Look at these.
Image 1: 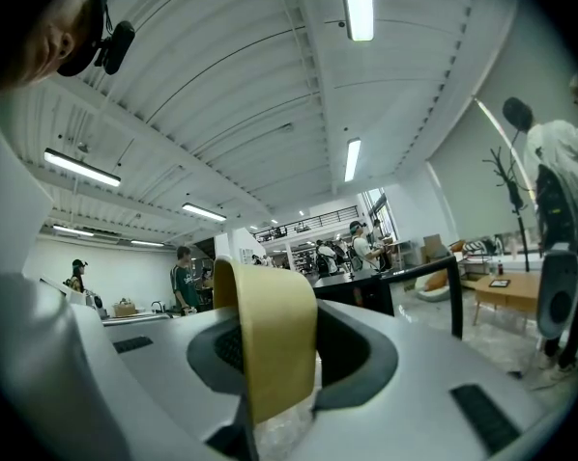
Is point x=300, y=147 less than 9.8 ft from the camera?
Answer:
Yes.
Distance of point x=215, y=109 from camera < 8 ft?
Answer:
Yes.
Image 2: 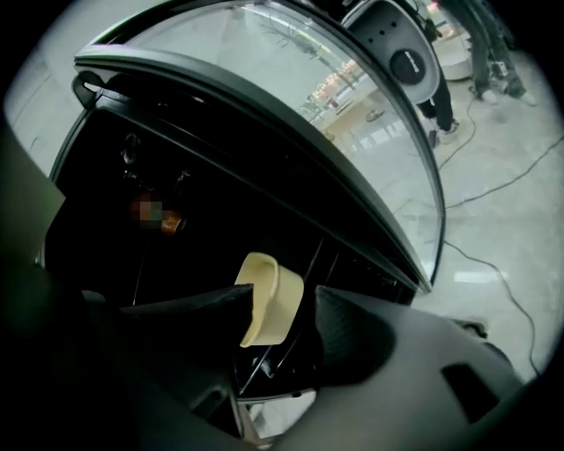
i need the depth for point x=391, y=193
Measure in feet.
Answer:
2.3 ft.
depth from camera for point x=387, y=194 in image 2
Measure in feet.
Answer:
2.4 ft.
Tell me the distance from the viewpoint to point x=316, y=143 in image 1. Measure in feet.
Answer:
6.8 ft.
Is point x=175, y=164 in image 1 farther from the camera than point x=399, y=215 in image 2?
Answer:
Yes.
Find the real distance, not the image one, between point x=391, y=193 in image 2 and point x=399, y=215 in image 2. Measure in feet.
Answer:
0.5 ft.
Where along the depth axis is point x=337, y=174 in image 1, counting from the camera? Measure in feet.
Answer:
9.7 ft.
